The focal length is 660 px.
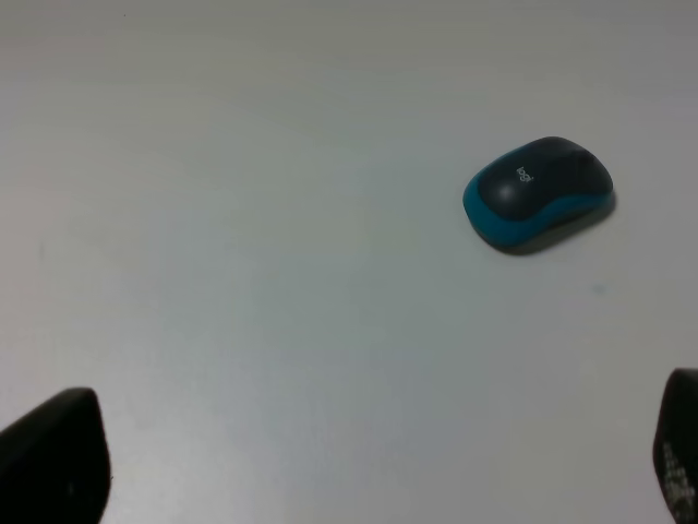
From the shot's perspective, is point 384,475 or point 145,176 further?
point 145,176

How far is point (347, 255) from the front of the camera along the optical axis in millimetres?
417

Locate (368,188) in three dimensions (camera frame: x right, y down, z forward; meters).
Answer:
(0.014, -0.047, 0.443)

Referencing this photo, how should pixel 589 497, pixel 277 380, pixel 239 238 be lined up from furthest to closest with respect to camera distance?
pixel 239 238 → pixel 277 380 → pixel 589 497

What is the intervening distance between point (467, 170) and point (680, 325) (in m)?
0.160

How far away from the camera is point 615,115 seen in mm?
467

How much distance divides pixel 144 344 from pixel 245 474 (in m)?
0.100

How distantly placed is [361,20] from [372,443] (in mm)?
339

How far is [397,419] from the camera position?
1.181ft

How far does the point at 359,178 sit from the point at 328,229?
4.6 cm

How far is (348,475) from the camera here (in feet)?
1.134

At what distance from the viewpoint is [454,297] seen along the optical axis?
1.305 feet

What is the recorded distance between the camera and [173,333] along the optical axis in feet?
1.290

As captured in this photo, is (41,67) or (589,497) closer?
(589,497)

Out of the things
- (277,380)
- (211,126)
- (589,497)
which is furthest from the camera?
(211,126)

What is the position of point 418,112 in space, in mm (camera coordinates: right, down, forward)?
(51, -104, 477)

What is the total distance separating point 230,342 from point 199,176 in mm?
129

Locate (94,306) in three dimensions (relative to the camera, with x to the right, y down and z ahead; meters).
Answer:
(-0.154, 0.029, 0.405)

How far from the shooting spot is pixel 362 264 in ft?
1.353

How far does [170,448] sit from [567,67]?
1.244ft

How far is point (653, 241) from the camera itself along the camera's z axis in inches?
16.22

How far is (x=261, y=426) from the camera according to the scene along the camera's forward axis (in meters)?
0.361

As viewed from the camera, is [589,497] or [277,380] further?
[277,380]
